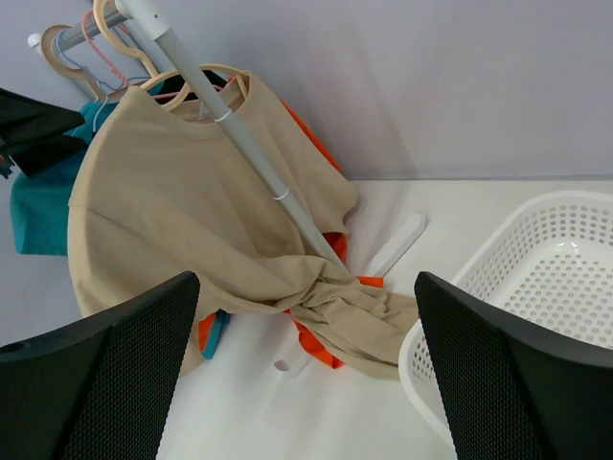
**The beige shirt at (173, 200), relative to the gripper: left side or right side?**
left

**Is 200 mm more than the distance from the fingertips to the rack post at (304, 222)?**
no

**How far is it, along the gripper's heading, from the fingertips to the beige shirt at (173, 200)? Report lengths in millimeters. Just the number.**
183

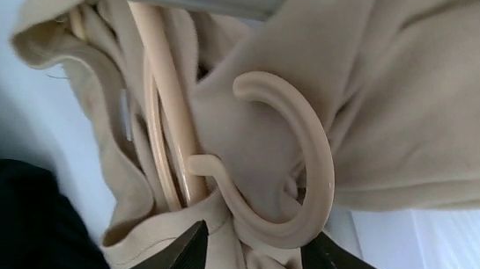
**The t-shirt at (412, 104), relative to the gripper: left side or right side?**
right

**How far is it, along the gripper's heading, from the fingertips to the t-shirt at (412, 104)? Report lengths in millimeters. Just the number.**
9

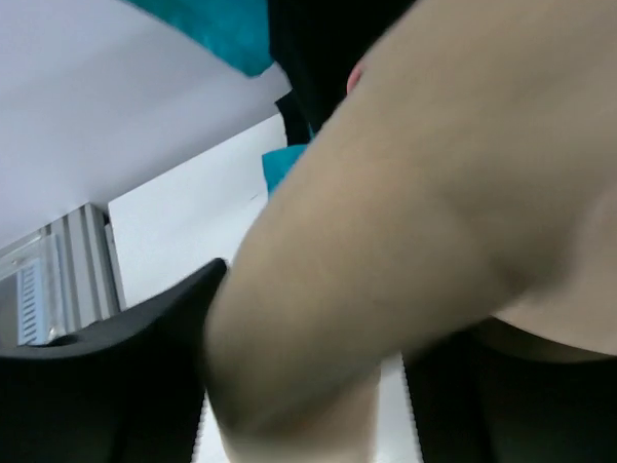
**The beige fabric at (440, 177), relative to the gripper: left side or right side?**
right

